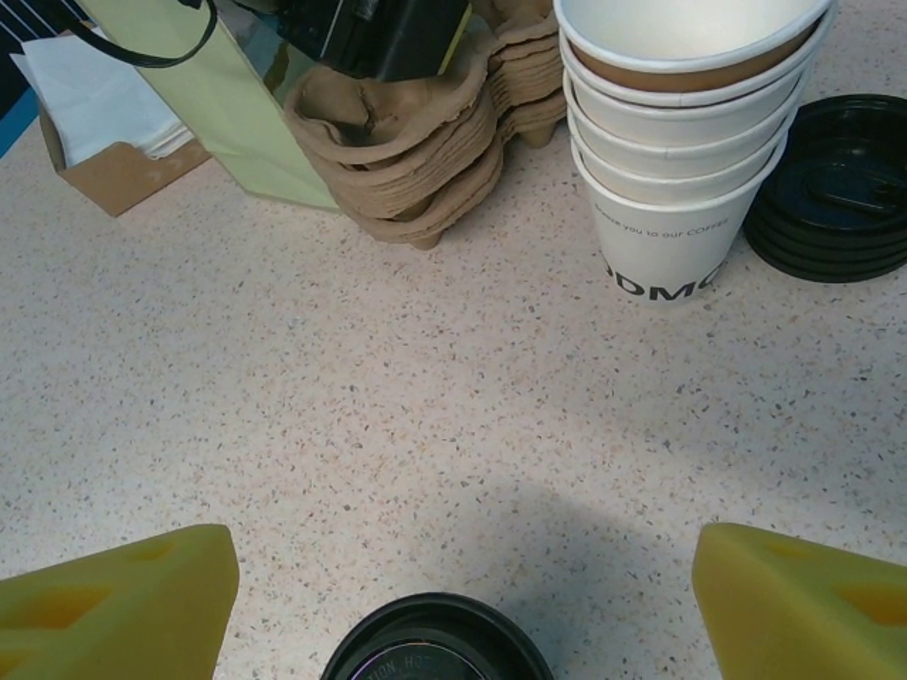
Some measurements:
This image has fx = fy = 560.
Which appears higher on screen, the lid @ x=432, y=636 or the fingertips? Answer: The fingertips.
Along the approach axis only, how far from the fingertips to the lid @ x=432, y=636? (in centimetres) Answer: 5.4 centimetres.
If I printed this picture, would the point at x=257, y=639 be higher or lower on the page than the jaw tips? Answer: Lower.
